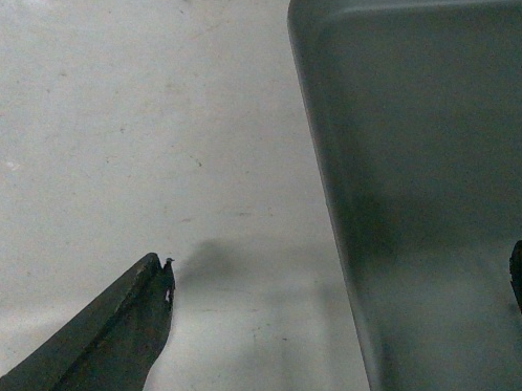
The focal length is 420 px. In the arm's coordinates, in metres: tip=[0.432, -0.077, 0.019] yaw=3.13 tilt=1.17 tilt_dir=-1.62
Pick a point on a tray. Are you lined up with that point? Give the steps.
Tray: at (462, 80)
Where the gripper would land, going straight down: (328, 273)
Offset right in the picture ≈ 0.053 m
Offset up in the picture ≈ 0.073 m
Picture right, in the arm's axes = (cos(yaw), sin(yaw)) = (cos(3.13), sin(3.13)) = (-1.000, 0.012)
Picture up, in the arm's axes = (-sin(yaw), cos(yaw)) = (-0.012, -1.000)
Move = offset right · picture right + offset up · picture up = 0.053 · (-1.000, 0.012) + 0.073 · (-0.012, -1.000) = (-0.054, -0.072) m
Target = tip + move = (0.432, -0.077) + (-0.054, -0.072) = (0.378, -0.149) m
Distance to move = √((-0.054)² + (-0.072)²) = 0.090 m
Lined up (within 0.02 m)? 0.090 ≥ 0.02, so no
